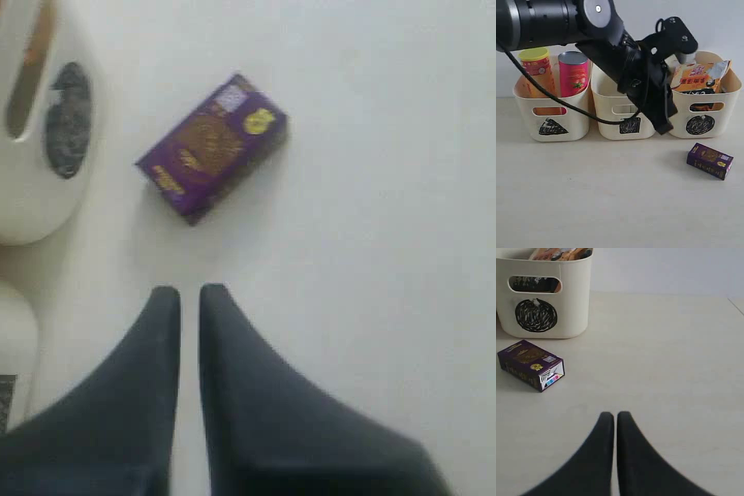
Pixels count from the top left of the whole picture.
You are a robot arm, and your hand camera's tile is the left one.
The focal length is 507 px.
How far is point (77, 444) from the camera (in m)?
0.06
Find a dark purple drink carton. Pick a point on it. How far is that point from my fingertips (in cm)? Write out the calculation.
Where the fingertips would meet: pixel (194, 360), depth ≈ 12.0 cm
Dark purple drink carton: pixel (211, 148), depth ≈ 30.3 cm
Forward = object depth − fingertip depth = 30.3 − 12.0 = 18.3 cm
Right of the fingertips ≈ 1.3 cm
Down from the fingertips ≈ -7.8 cm
Total distance = √(forward² + right² + down²) = √(18.3² + 1.3² + (-7.8)²) = 19.9 cm
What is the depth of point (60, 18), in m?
0.29
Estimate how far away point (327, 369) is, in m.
0.29
